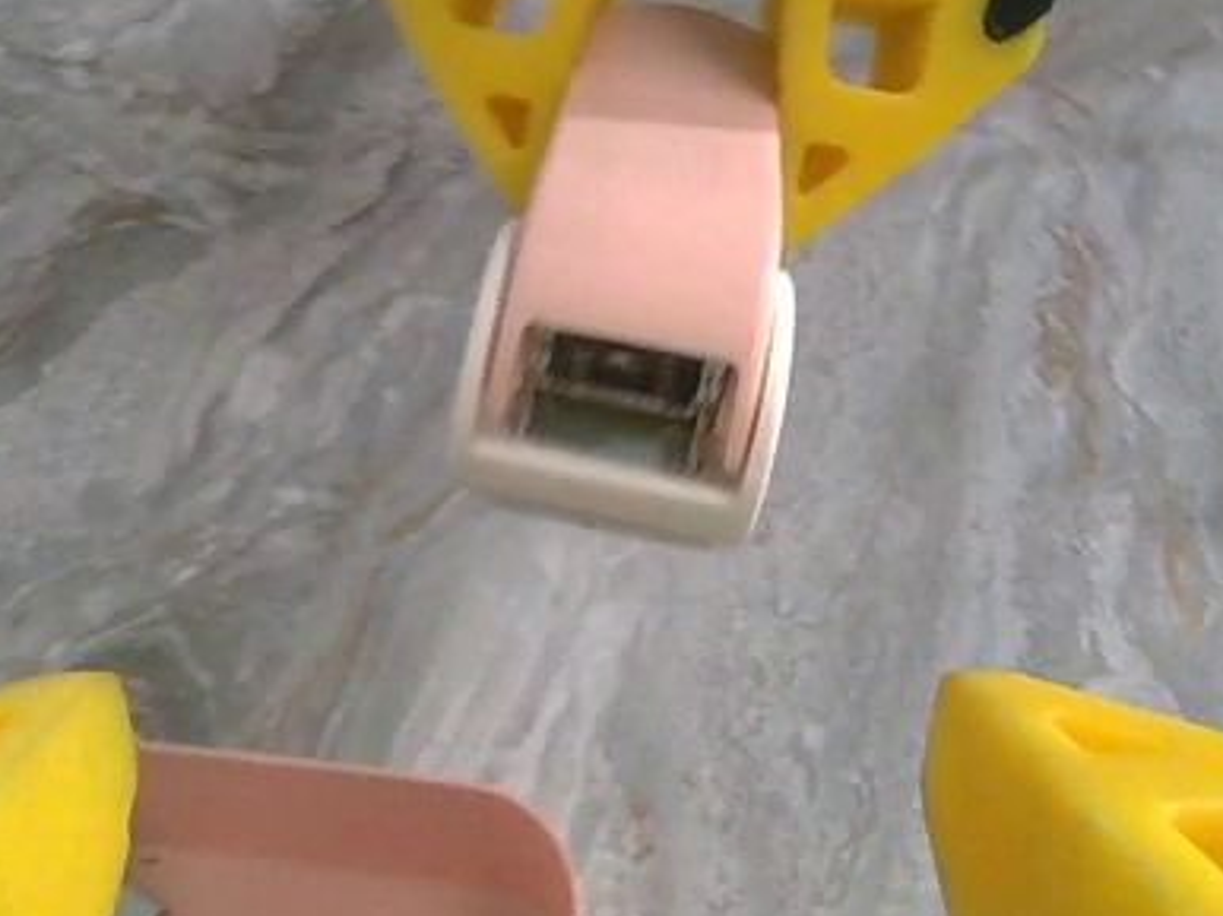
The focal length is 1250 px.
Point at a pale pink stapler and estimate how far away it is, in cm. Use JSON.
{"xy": [625, 385], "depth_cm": 10.5}
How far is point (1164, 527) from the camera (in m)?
0.269
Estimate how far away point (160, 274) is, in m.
0.365
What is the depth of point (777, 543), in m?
0.281
